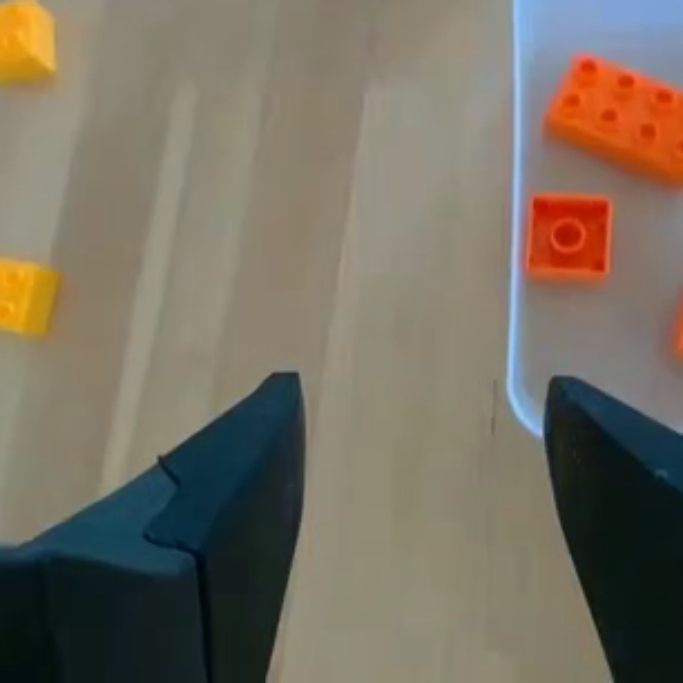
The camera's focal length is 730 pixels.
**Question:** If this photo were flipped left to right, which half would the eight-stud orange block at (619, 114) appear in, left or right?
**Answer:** Left.

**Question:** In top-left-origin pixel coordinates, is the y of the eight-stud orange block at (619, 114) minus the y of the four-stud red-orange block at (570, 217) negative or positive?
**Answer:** Negative.

